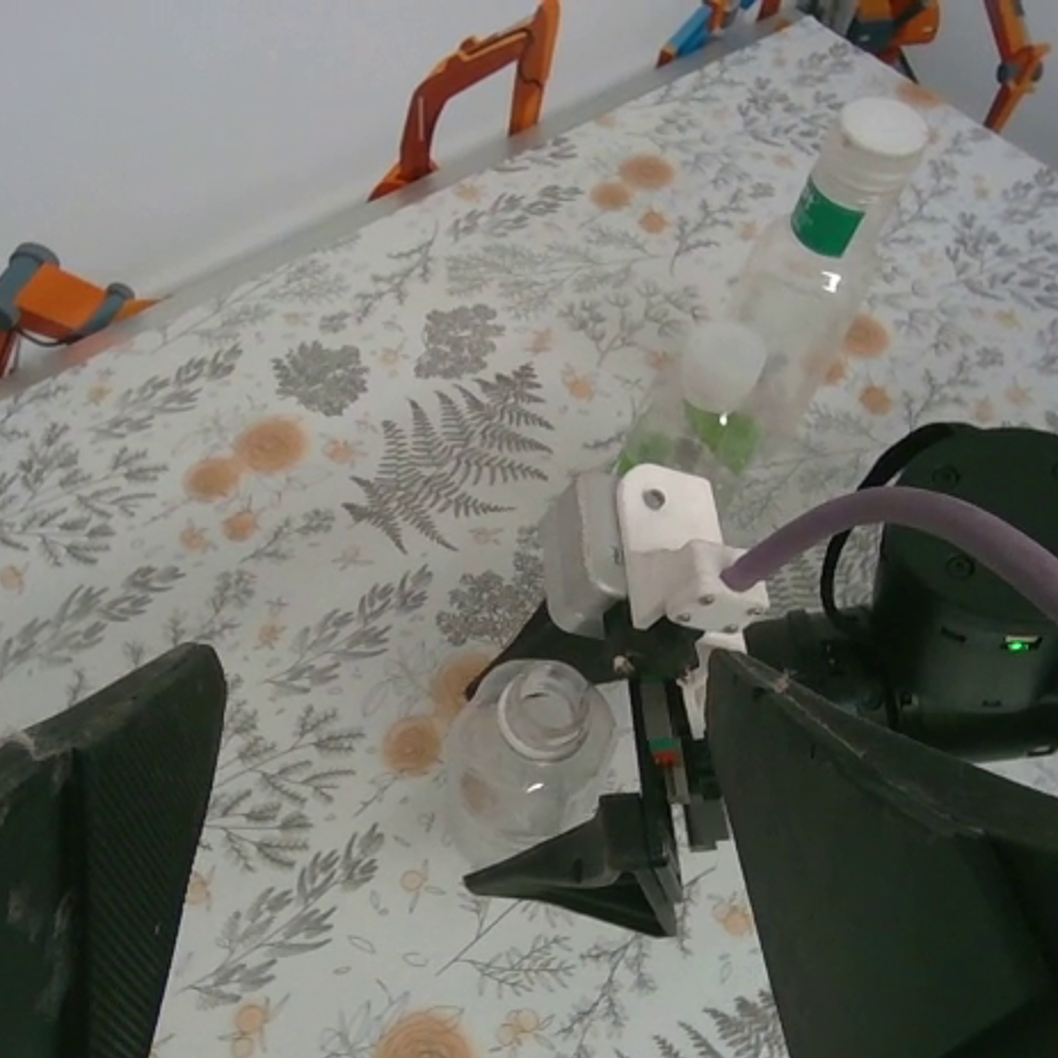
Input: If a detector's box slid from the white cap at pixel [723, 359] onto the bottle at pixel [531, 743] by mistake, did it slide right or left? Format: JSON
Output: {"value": "left"}
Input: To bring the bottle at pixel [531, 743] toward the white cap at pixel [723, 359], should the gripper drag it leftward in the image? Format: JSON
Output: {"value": "no"}
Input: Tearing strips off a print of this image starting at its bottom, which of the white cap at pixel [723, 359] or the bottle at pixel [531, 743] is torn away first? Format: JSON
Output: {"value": "the bottle"}
